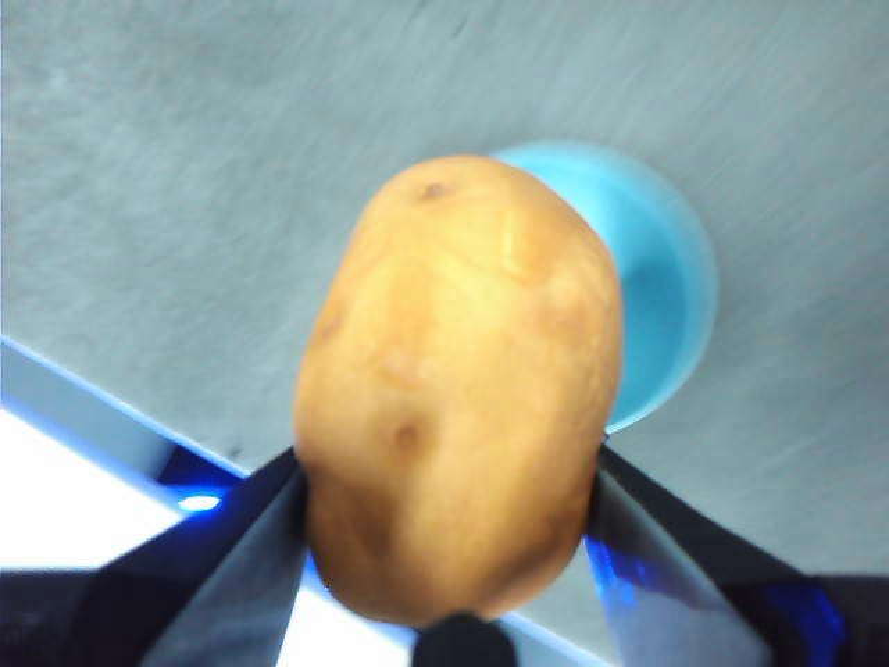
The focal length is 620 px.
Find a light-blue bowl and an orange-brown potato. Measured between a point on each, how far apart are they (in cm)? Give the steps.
Light-blue bowl: at (653, 299), depth: about 26.4 cm
Orange-brown potato: at (457, 381), depth: about 9.3 cm
Offset in the image plane: about 8.6 cm
Depth offset = 26.4 - 9.3 = 17.1 cm
Total distance = sqrt(offset in the image plane^2 + depth offset^2) = sqrt(8.6^2 + 17.1^2) = 19.1 cm
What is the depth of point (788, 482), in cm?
27.8
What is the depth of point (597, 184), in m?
0.267
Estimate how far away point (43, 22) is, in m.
0.350
